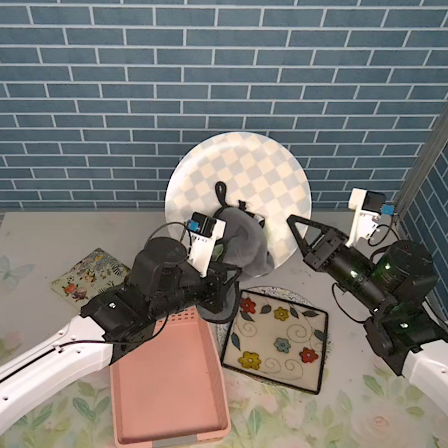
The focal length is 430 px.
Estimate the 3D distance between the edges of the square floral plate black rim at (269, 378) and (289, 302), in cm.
19.0
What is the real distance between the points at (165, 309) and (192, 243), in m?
0.107
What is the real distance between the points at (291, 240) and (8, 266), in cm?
74.4
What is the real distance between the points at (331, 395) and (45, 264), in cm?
73.3
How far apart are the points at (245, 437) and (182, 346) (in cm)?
22.9
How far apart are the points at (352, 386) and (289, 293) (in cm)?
24.6
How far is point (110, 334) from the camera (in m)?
0.533
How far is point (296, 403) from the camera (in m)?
0.885
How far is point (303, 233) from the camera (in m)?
0.704
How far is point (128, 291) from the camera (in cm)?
59.0
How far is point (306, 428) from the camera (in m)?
0.852
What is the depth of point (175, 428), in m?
0.842
